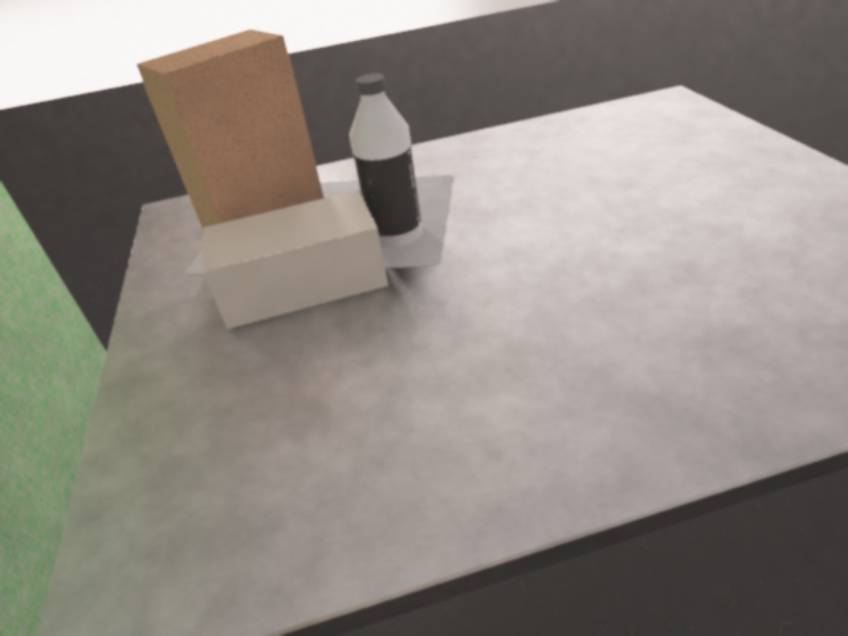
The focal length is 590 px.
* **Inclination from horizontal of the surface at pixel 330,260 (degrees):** 90°
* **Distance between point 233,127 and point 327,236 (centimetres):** 16 cm
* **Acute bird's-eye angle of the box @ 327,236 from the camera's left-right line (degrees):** 17°
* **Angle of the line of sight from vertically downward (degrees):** 51°
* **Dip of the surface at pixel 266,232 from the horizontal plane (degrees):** 0°
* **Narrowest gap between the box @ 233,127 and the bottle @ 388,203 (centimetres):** 6 cm
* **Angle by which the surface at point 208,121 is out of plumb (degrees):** 0°
